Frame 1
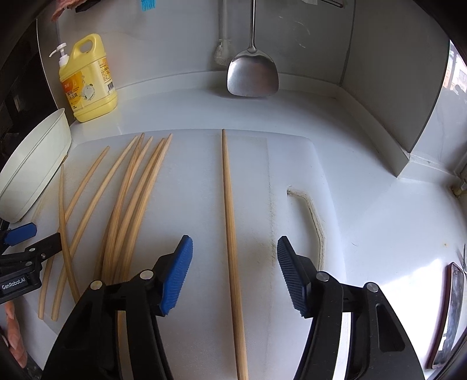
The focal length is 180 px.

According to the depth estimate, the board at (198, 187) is 0.16 meters from the camera.
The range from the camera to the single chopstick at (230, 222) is 0.14 meters.
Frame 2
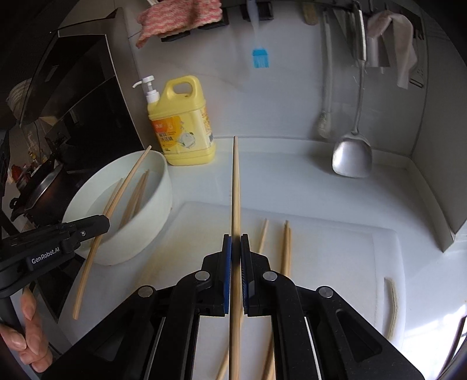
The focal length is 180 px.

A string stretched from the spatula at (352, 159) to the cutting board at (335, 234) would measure 0.17 meters.
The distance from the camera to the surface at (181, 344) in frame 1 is 0.09 meters.
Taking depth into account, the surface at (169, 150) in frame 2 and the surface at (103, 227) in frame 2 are 0.31 meters apart.
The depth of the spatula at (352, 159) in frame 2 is 0.30 meters.
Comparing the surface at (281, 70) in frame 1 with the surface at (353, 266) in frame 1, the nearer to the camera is the surface at (353, 266) in frame 1.
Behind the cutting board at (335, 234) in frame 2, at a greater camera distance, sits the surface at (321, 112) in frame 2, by 0.10 meters.
